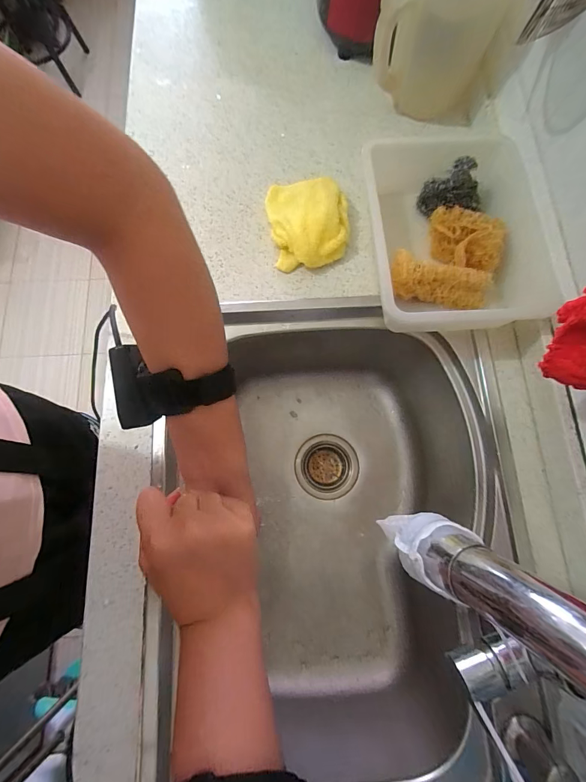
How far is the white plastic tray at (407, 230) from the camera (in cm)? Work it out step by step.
Opposite edges: (372, 233), (545, 233)
Actual size ~ 21.7 cm
Apparent size = 545 - 372 = 173 px
Focal length ~ 360 px
Distance = focal length * actual size / apparent size = 360 * 21.7 / 173 = 45.2 cm
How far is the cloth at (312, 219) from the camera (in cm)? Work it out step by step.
Opposite edges: (309, 178), (309, 270)
Actual size ~ 12.4 cm
Apparent size = 270 - 178 = 92 px
Distance = focal length * actual size / apparent size = 360 * 12.4 / 92 = 48.5 cm
